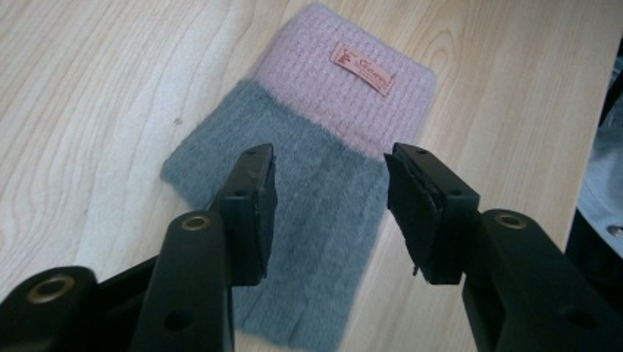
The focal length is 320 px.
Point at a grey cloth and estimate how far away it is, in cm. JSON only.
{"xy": [293, 310], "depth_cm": 14.6}
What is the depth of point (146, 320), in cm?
5.0
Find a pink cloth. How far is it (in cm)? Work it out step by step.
Location: (372, 121)
Opposite edges: (277, 40), (417, 125)
Apparent size = √((417 - 277)² + (125 - 40)²) = 164 px
Actual size ≈ 8.1 cm
Distance = focal length · actual size / apparent size = 320 · 8.1 / 164 = 15.8 cm
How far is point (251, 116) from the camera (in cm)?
15.5
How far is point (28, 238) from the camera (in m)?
0.15
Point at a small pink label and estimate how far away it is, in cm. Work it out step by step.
Location: (347, 56)
Opposite edges: (335, 50), (392, 87)
Apparent size = √((392 - 335)² + (87 - 50)²) = 68 px
Actual size ≈ 3.2 cm
Distance = focal length · actual size / apparent size = 320 · 3.2 / 68 = 15.1 cm
